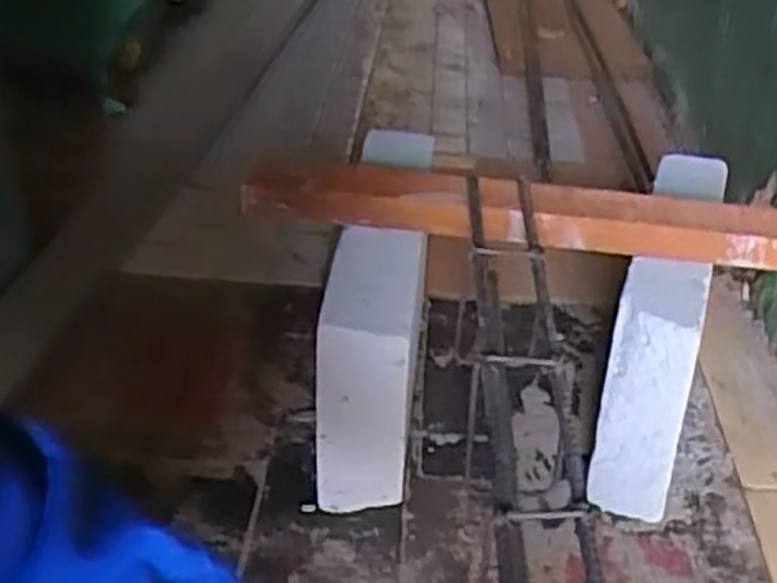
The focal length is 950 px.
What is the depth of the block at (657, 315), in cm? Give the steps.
Opposite edges: (694, 155), (620, 515)
Actual span ~ 37.5 cm
Span in pixels = sqrt((694 - 620)**2 + (515 - 155)**2) = 368 px
Depth = focal length * actual span / span in pixels = 950 * 37.5 / 368 = 96.8 cm
